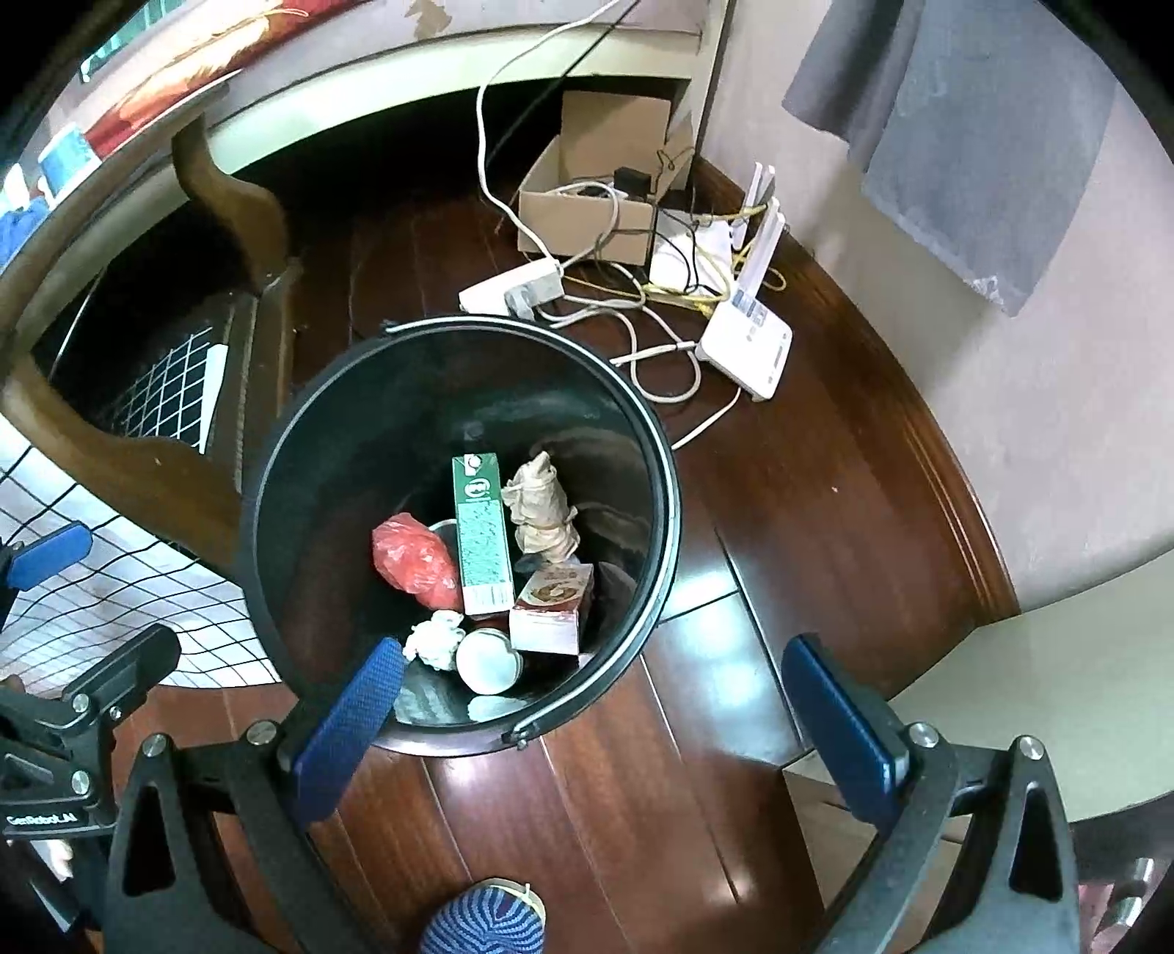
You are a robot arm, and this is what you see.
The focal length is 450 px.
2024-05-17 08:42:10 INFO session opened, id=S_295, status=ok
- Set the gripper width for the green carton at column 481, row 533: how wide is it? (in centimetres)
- 3.9 centimetres
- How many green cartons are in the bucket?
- Just one
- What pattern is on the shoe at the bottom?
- It has blue and dark stripes.
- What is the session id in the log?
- S_295
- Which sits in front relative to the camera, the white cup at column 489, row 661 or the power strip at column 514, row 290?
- the white cup
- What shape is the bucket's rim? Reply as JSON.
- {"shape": "round"}
